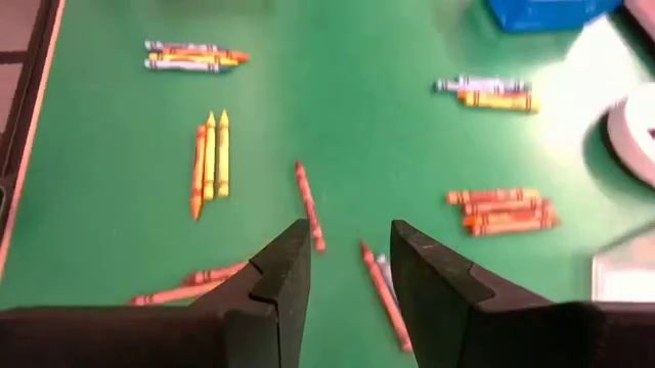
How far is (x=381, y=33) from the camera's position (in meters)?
0.407

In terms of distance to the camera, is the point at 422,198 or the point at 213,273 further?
the point at 422,198

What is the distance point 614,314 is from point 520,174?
1.119 ft

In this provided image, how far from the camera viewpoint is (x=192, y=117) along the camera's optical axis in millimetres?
333

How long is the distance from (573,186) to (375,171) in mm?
203

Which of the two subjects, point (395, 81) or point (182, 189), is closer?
point (182, 189)

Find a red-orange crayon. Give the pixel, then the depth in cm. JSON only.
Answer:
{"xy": [310, 204], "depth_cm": 29.7}

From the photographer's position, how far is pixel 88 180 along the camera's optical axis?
0.295m

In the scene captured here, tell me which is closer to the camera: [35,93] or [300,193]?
[300,193]

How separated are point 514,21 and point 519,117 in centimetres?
13.5

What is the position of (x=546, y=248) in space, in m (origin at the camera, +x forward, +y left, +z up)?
(0.301, -0.202, -0.062)

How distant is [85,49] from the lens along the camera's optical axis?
361mm

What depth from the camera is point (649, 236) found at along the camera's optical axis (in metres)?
0.314

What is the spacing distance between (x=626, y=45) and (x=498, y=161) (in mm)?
284

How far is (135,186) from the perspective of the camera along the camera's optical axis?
297 mm

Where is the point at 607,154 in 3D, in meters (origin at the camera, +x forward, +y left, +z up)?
(0.352, -0.303, 0.028)

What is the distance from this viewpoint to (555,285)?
0.940ft

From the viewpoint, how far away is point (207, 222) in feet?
0.942
